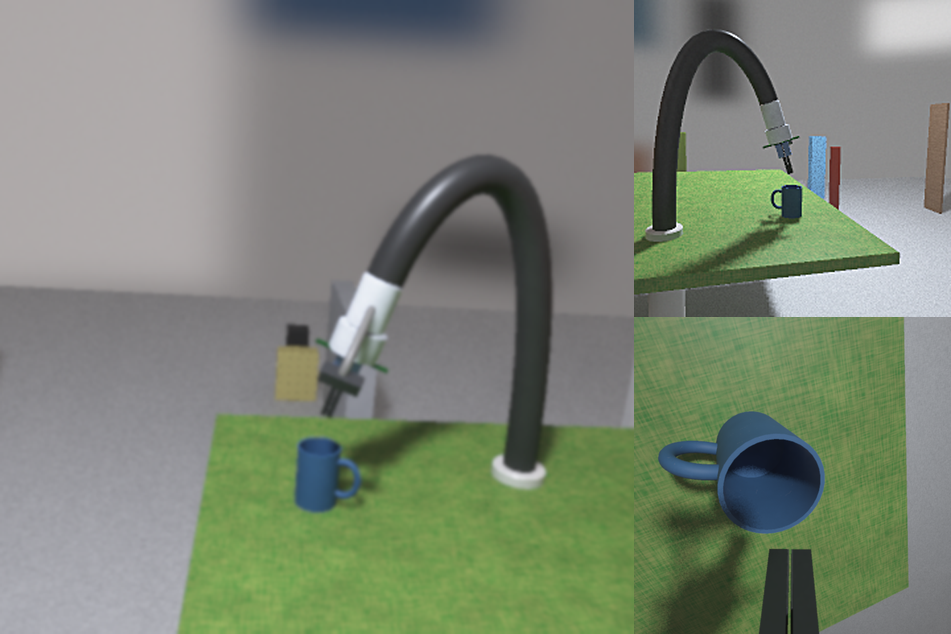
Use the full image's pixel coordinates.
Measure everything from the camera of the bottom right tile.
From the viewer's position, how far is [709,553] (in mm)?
255

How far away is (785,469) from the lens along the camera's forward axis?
0.704ft

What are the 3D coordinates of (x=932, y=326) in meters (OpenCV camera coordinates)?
(0.623, -0.664, 1.036)

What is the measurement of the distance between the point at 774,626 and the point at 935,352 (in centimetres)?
137.2

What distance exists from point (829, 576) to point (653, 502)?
0.244 metres

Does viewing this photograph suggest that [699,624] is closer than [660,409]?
No

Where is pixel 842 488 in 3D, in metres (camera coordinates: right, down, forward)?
(0.060, 0.015, 0.276)

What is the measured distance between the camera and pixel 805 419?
23.0cm

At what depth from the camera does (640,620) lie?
0.261 m

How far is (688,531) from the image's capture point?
23.8cm

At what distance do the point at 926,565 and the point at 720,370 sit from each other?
6.638ft

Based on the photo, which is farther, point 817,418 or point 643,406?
point 817,418

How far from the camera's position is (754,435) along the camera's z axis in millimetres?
131

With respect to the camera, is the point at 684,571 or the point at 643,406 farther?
the point at 684,571

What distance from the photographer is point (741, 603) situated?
29.8 cm

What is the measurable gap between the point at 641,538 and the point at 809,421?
20.1 cm

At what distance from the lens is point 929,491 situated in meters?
1.438
